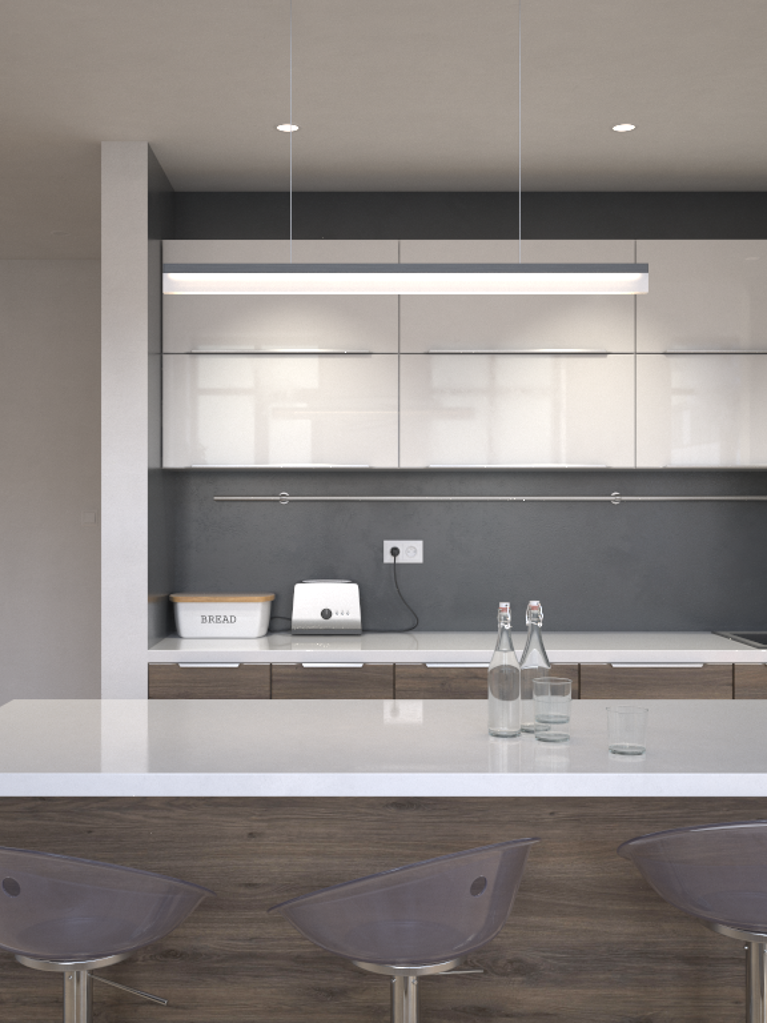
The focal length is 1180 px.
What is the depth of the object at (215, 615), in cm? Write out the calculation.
Endpoints: (174, 615), (270, 615)
Real size ≈ 34.6 cm
Apparent size = 270 - 174 = 96 px
Distance = focal length × real size / apparent size = 1180 × 34.6 / 96 = 425.3 cm
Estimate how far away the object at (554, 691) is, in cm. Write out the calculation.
Endpoints: (489, 709), (646, 709)
Real size ≈ 30.4 cm
Apparent size = 646 - 489 = 157 px
Distance = focal length × real size / apparent size = 1180 × 30.4 / 157 = 228.5 cm
